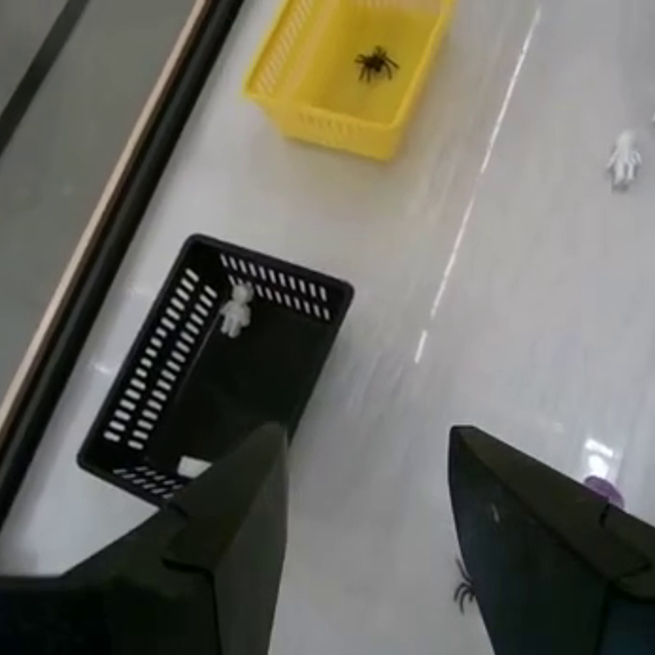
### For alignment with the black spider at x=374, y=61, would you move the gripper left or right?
Right, judging by the image.

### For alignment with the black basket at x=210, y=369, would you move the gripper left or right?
Left, judging by the image.

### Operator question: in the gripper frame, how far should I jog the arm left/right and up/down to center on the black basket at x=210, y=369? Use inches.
It's 3.2 in left and 3.8 in down.

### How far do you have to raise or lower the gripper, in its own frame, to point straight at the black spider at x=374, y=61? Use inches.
Go 4.0 in up.

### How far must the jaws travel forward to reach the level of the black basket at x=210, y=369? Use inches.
Around 11.0 in forward.

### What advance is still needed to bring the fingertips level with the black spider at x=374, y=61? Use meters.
0.405 m or so.

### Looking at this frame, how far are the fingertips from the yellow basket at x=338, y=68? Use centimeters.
Looks like 42.0 cm.

